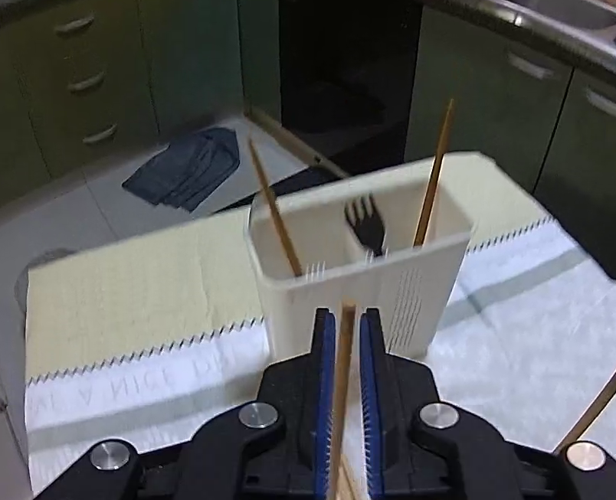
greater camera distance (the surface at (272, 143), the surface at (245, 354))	the surface at (272, 143)
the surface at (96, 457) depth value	0.2 feet
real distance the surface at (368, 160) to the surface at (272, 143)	1.9 feet
